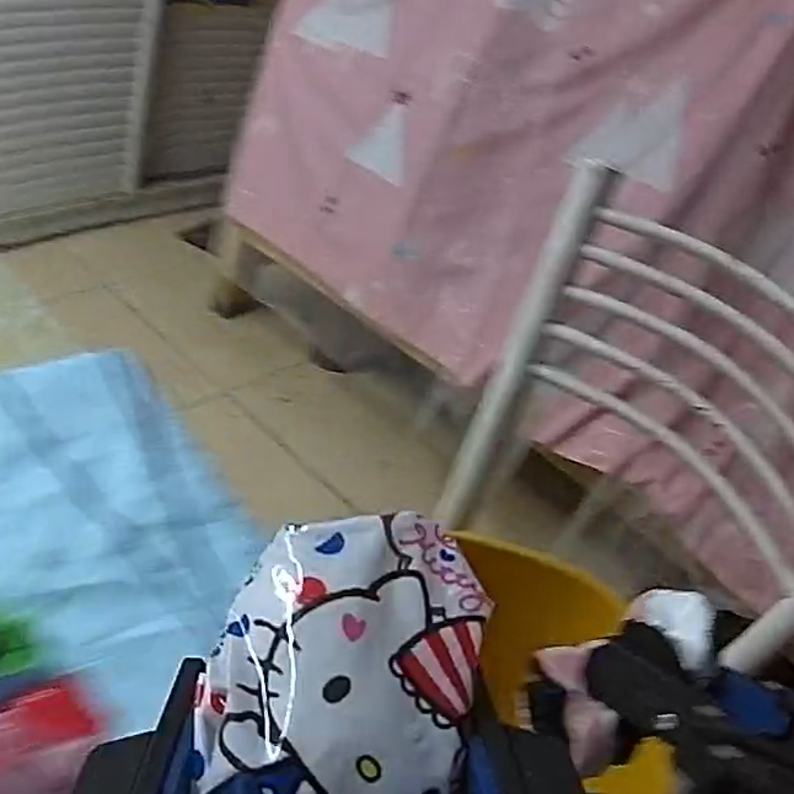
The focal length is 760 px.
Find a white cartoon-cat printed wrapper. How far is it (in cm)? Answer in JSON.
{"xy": [333, 699], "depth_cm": 9.1}
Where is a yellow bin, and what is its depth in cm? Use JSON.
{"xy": [545, 600], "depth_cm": 48.8}
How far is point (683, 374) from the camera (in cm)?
114.1
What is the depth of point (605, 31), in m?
1.03
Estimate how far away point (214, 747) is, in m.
0.09
